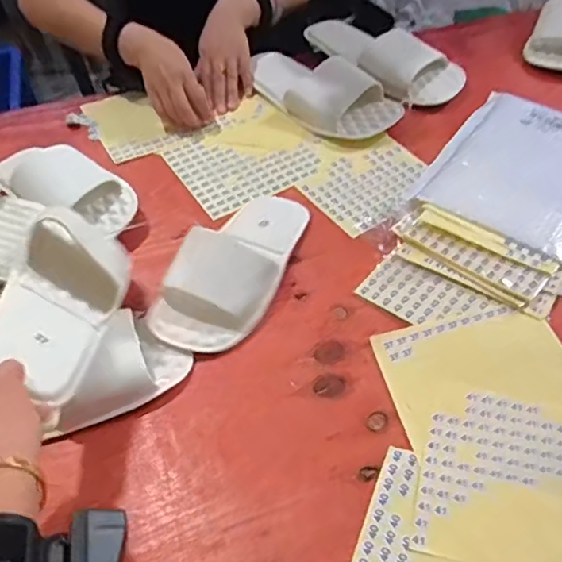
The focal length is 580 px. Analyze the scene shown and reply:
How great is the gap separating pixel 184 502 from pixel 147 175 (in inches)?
17.28

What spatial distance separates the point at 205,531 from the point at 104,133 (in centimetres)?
56.9

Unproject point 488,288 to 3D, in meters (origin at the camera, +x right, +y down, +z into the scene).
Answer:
(0.219, 0.008, 0.598)

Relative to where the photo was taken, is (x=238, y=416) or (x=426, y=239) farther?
(x=426, y=239)

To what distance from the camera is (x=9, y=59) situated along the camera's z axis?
1225mm

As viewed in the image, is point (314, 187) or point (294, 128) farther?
point (294, 128)

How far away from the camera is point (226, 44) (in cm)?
85.8

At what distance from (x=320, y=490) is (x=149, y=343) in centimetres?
21.9

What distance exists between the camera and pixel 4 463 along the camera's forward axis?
1.135ft

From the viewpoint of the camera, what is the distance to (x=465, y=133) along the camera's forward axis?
0.749 metres

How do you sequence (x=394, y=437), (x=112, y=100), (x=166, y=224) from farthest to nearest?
(x=112, y=100) > (x=166, y=224) > (x=394, y=437)

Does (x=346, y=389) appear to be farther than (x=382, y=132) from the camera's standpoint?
No

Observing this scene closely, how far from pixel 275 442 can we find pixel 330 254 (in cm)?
24.0

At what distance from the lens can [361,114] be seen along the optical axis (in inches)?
31.70

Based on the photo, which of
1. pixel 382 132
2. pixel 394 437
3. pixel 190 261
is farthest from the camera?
pixel 382 132

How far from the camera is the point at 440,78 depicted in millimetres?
850

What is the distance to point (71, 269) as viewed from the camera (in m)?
0.562

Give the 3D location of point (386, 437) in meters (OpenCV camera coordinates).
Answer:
(0.095, 0.141, 0.509)

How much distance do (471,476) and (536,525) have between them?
0.210 ft

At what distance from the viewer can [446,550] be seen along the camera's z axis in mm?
439

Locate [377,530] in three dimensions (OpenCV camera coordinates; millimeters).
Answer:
(78, 203, 454)

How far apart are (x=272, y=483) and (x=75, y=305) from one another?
22.8 cm

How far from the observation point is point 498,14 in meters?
1.015
